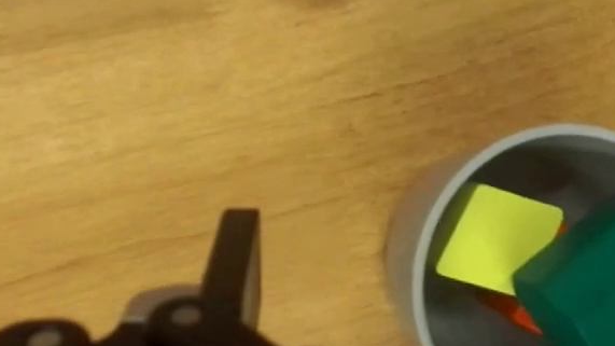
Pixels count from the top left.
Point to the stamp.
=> Not found.
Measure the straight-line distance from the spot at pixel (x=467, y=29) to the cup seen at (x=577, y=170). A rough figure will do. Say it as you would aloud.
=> Six centimetres.
